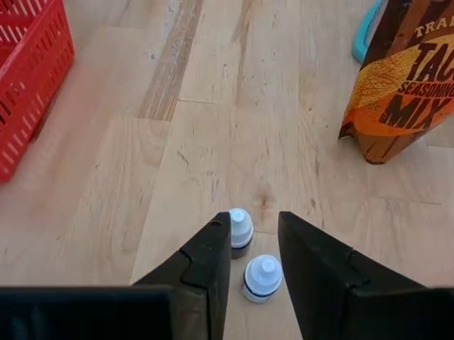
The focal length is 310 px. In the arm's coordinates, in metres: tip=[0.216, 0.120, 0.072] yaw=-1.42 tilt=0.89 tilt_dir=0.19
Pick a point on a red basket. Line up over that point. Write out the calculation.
Red basket: at (8, 34)
Where the gripper would land: (251, 256)
Gap right in the image: about -0.194 m
Gap up in the image: about 0.187 m
Image right, in the arm's axes = (cos(yaw), sin(yaw)) = (cos(-1.42), sin(-1.42)) = (0.150, -0.989)
Image up, in the arm's axes = (-sin(yaw), cos(yaw)) = (0.989, 0.150)
Move = gap right * image right + gap up * image up = -0.194 * (0.150, -0.989) + 0.187 * (0.989, 0.150) = (0.156, 0.220) m
New position = tip + move = (0.216, 0.120) + (0.156, 0.220) = (0.372, 0.340) m
Length of the move = sqrt(0.156^2 + 0.220^2) = 0.270 m
Lined up before moving (within 0.02 m)? 0.270 >= 0.02, so no
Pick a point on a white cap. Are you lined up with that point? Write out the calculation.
White cap: at (242, 227)
Where the gripper would land: (251, 256)
Gap right in the image: about -0.004 m
Gap up in the image: about 0.013 m
Image right, in the arm's axes = (cos(yaw), sin(yaw)) = (cos(-1.42), sin(-1.42)) = (0.150, -0.989)
Image up, in the arm's axes = (-sin(yaw), cos(yaw)) = (0.989, 0.150)
Move = gap right * image right + gap up * image up = -0.004 * (0.150, -0.989) + 0.013 * (0.989, 0.150) = (0.012, 0.006) m
New position = tip + move = (0.216, 0.120) + (0.012, 0.006) = (0.228, 0.126) m
Length of the move = sqrt(0.012^2 + 0.006^2) = 0.013 m
Lined up (within 0.02 m)? 0.013 < 0.02, so yes
